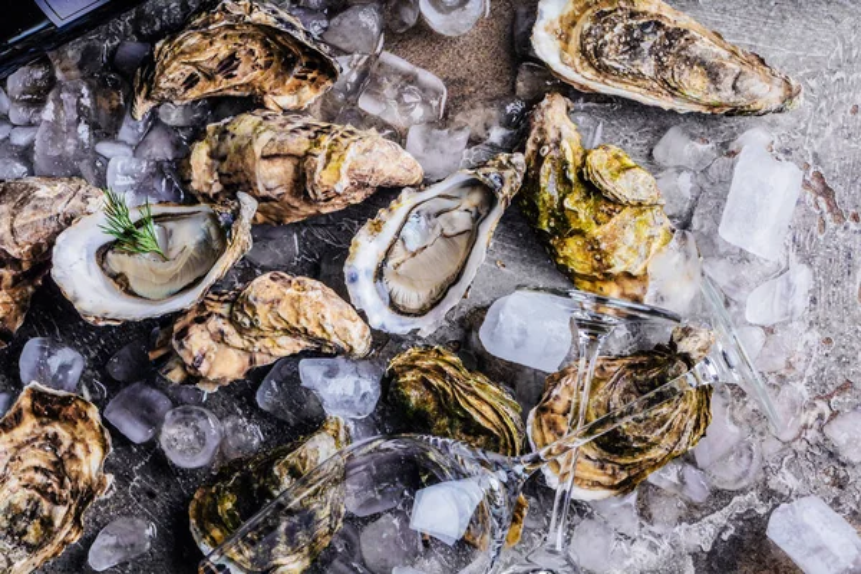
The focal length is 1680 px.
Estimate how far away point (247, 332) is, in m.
0.70
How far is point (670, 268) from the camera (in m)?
0.71
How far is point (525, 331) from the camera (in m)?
0.71
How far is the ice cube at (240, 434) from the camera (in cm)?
73.6
